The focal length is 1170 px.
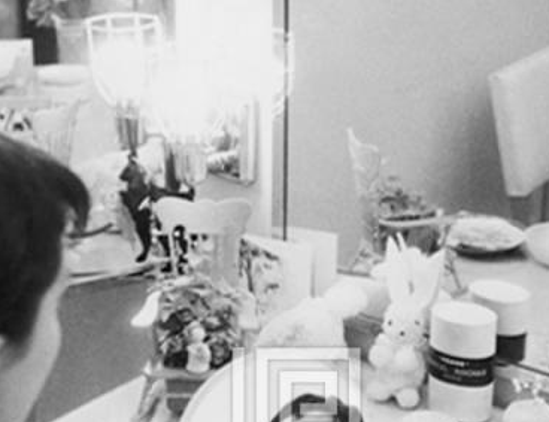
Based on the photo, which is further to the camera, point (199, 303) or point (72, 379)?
point (72, 379)

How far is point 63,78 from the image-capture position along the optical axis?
1.81m

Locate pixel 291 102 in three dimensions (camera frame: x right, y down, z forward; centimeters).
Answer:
(2, -15, 161)

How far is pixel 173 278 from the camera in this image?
5.03 ft

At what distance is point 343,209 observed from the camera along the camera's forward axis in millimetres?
1601

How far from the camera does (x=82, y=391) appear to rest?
5.91 feet

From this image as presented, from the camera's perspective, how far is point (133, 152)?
69.3 inches

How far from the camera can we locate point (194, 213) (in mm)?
1519

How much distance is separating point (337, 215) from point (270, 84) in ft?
0.66

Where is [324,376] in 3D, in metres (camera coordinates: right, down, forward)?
(0.06, 0.20, 1.44)

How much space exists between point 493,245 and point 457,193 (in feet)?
0.26

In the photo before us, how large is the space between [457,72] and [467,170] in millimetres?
124

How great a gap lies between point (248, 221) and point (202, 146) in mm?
126

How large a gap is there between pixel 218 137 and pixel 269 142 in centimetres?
7

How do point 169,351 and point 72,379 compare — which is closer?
point 169,351

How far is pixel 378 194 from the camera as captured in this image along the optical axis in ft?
5.08

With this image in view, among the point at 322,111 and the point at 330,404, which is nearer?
the point at 330,404

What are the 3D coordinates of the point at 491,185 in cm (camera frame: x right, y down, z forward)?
(27, -3, 145)

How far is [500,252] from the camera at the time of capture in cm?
146

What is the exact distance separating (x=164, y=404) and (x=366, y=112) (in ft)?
1.53

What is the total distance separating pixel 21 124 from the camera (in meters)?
1.80
